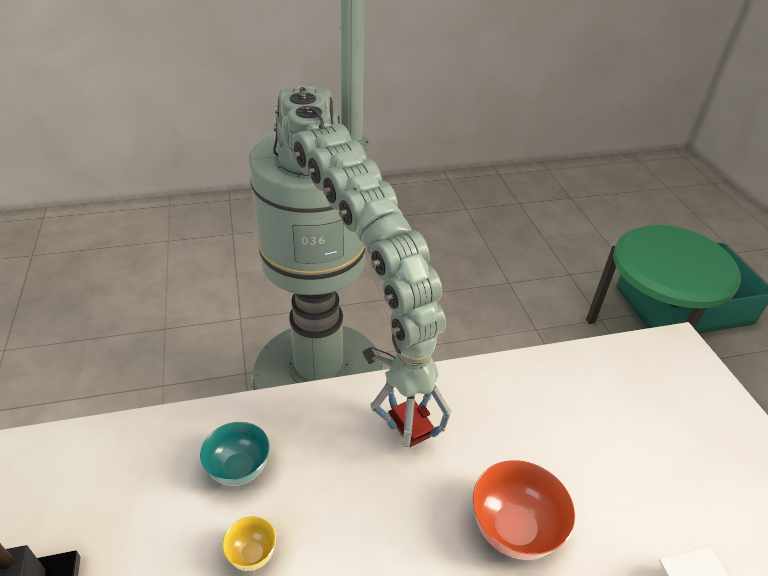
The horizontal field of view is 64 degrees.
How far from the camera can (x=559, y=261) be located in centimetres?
293.4

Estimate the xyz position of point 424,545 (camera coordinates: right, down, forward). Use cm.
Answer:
(7.3, 46.5, 111.2)

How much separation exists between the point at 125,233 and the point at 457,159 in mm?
1806

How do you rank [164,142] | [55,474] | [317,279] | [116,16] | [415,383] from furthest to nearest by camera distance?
[164,142] → [116,16] → [317,279] → [55,474] → [415,383]

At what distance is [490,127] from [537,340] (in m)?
1.407

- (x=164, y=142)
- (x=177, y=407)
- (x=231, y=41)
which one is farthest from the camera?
(x=164, y=142)

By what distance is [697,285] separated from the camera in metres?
2.139

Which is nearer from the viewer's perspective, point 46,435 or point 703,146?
point 46,435

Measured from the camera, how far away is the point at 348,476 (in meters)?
1.210

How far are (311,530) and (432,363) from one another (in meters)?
0.376

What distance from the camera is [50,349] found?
2.400 meters

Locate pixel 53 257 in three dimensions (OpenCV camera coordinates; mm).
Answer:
(-1510, -139, 2814)

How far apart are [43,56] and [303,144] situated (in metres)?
2.131

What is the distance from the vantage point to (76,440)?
1.247 metres

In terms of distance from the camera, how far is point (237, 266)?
2.816 meters

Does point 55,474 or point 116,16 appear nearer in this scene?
point 55,474

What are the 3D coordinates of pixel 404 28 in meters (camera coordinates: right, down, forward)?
(0.098, -1.236, 2.934)

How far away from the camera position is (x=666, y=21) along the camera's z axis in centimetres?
323.1

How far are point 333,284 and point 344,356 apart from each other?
0.496m

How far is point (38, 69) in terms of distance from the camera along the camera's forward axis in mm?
2680

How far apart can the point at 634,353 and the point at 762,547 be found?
19.10 inches

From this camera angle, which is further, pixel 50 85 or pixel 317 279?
pixel 50 85

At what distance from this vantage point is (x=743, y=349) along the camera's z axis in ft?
8.346
